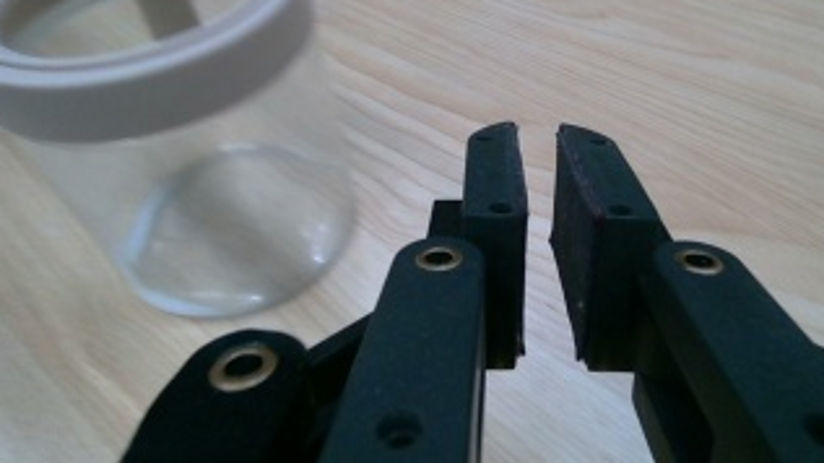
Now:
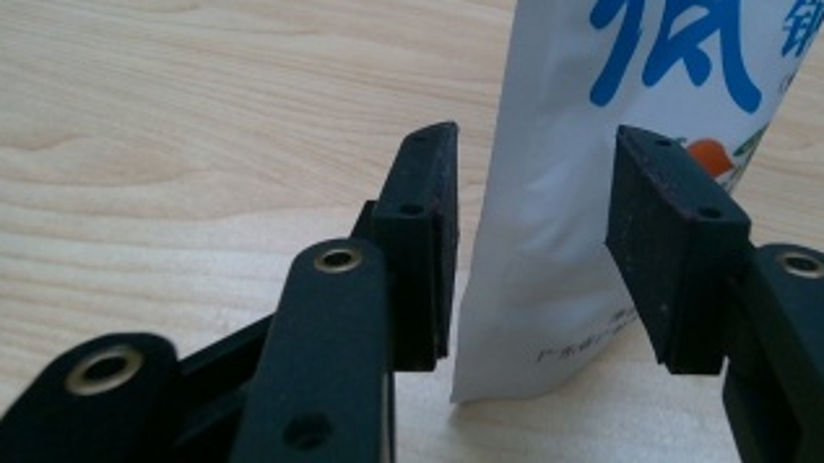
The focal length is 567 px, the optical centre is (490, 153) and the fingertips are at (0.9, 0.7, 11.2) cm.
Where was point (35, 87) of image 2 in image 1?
[485, 70]
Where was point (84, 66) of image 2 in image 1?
[520, 57]
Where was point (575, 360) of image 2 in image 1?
out of view
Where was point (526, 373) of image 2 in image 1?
out of view
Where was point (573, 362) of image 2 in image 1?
out of view
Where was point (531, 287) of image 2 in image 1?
out of view
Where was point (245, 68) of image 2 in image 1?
[665, 83]
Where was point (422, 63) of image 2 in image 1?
out of view
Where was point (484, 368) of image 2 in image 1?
out of view
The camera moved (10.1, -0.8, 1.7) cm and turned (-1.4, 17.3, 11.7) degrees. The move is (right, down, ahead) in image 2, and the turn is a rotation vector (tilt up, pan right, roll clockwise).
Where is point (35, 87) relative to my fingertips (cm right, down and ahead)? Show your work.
In image 1: (485, 70)
Lens distortion: small
Corrected for the turn = (485, 70) rotated by (1.4, -17.3, -11.7) degrees = (289, 72)
Shift in x = 289 - 35 = 254 px
Pixels from centre = 289 - 490 = -201 px
Depth = (focal length * move right - pixels from centre * move ahead) / shift = (567 * 10.1 - (-201) * 1.7) / 254 = (5726.7 - (-341.7)) / 254 = 6068.4 / 254 = 23.9 cm
Right of the camera ≈ -19.4 cm
Down from the camera ≈ -2.8 cm
From the fingertips = (right, down, depth) - fingertips = (-19.4, -2.8, 23.9) - (0.9, 0.7, 11.2) = (-20.3, -3.5, 12.7) cm
Would closing now pinch that exact spot? no
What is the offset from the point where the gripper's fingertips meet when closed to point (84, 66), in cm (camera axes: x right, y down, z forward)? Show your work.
In image 1: (520, 57)
Lens distortion: small
Corrected for the turn = (520, 57) rotated by (1.4, -17.3, -11.7) degrees = (324, 53)
Shift in x = 324 - 84 = 240 px
Pixels from centre = 324 - 490 = -166 px
Depth = (focal length * move right - pixels from centre * move ahead) / shift = (567 * 10.1 - (-166) * 1.7) / 240 = (5726.7 - (-282.2)) / 240 = 6008.9 / 240 = 25.0 cm
Right of the camera ≈ -18.1 cm
Down from the camera ≈ -3.9 cm
From the fingertips = (right, down, depth) - fingertips = (-18.1, -3.9, 25.0) - (0.9, 0.7, 11.2) = (-19.0, -4.6, 13.8) cm
Would closing now pinch that exact spot? no
